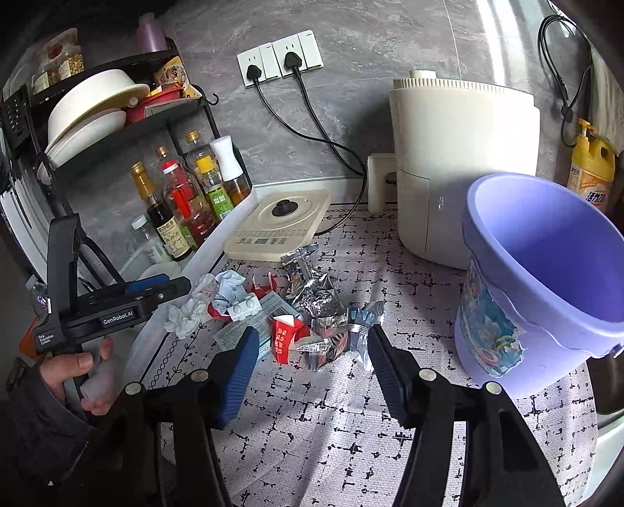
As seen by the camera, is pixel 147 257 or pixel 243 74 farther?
pixel 147 257

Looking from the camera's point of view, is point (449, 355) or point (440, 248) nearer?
point (449, 355)

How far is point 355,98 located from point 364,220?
25.0 centimetres

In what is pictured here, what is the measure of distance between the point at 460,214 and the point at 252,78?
464mm

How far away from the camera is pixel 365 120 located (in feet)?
1.318

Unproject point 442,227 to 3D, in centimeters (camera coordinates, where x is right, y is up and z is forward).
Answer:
(16.7, 5.1, 27.2)

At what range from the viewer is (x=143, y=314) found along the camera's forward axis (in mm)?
154

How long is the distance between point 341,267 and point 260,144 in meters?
0.364

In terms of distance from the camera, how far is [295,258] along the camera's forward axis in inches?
13.96

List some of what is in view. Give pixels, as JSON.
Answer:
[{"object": "yellow detergent bottle", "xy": [589, 172]}, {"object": "purple bucket", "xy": [546, 280]}, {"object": "black wire rack", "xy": [122, 64]}, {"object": "wall sockets", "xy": [280, 58]}]

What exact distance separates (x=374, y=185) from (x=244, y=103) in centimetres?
35.3

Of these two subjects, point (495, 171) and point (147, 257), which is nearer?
point (495, 171)

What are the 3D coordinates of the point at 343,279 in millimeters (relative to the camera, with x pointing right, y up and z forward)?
(46, -17, 352)

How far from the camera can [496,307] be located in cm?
12.7

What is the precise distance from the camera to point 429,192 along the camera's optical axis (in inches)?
10.01

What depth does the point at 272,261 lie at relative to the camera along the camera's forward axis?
0.421m

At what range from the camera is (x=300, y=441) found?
196 millimetres

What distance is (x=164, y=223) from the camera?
0.447m
